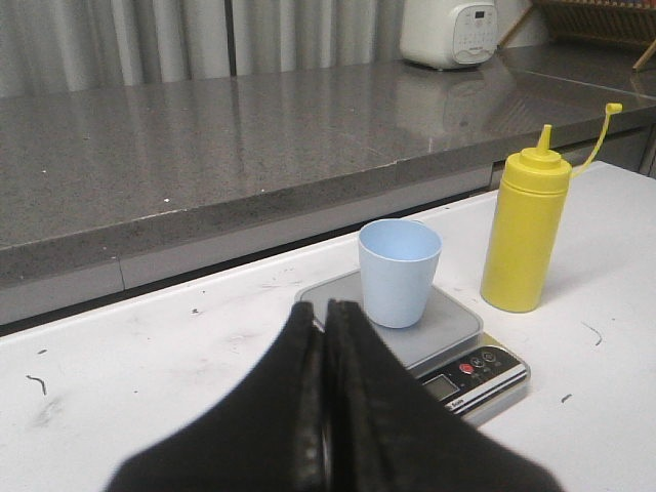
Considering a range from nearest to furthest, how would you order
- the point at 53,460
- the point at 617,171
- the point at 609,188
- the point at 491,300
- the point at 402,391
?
the point at 402,391 < the point at 53,460 < the point at 491,300 < the point at 609,188 < the point at 617,171

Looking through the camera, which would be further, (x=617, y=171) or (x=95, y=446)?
(x=617, y=171)

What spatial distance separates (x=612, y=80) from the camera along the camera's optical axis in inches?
47.34

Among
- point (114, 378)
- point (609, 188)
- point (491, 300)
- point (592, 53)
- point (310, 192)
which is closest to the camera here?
point (114, 378)

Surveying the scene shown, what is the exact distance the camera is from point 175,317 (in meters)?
0.545

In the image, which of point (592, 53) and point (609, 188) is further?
point (592, 53)

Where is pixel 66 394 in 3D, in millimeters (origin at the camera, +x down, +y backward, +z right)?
(151, -448, -232)

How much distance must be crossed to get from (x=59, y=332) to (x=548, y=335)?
0.505m

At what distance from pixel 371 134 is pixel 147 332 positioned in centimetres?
46.3

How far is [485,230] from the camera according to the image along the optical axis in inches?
28.76

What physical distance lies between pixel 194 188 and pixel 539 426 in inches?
17.46

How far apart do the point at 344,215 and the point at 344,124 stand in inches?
8.60

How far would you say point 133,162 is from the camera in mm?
685

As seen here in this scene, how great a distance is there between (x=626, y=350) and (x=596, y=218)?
309mm

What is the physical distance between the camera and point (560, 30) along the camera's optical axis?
5.463 ft

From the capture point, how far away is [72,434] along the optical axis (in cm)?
41.1

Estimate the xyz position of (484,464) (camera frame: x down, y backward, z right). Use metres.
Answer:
(0.029, -0.060, 0.019)

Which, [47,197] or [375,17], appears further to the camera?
[375,17]

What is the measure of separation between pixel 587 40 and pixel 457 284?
1.373 meters

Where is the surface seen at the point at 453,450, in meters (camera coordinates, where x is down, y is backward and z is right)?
(0.029, -0.064, 0.016)

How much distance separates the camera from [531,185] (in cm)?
49.5

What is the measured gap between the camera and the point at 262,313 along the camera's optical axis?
0.552 meters

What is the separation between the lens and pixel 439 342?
18.10 inches
